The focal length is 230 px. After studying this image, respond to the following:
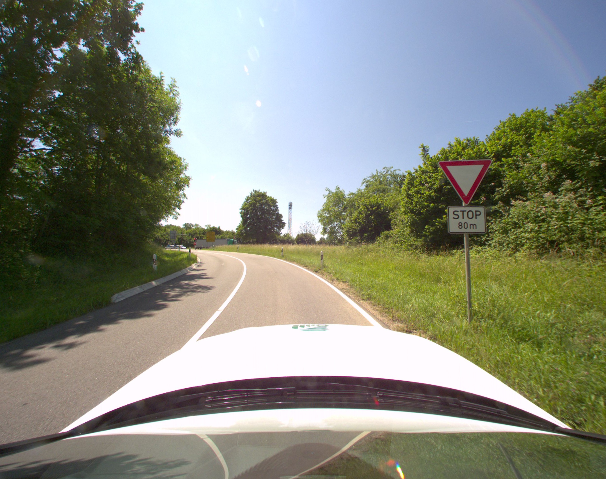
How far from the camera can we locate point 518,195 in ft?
29.0

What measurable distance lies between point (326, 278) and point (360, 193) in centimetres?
1944

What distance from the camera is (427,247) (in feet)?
45.7

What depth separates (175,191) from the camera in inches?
849

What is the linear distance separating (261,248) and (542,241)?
32.3 metres

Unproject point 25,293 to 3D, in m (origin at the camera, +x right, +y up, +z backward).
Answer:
(-8.09, -1.58, -6.51)

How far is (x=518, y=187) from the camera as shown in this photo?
328 inches

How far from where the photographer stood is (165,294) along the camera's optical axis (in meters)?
6.82

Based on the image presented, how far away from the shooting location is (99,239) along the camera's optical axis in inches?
487

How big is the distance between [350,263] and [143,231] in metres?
13.8

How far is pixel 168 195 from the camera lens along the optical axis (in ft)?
63.2

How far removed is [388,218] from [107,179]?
62.7ft

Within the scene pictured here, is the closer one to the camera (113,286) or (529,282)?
(529,282)

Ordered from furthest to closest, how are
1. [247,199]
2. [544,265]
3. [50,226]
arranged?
[247,199]
[50,226]
[544,265]

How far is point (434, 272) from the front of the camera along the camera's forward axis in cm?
745

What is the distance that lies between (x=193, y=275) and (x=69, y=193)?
583 cm

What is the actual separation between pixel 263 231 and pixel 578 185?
168 feet

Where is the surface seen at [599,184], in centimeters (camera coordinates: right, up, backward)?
(889, 160, -689)

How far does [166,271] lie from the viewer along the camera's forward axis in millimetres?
10365

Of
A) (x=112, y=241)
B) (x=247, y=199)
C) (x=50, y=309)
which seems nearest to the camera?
(x=50, y=309)

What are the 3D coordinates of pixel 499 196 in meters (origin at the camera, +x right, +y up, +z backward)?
(7.88, 1.70, -9.28)

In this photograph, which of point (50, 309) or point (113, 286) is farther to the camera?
point (113, 286)

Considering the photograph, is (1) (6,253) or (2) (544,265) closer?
(2) (544,265)
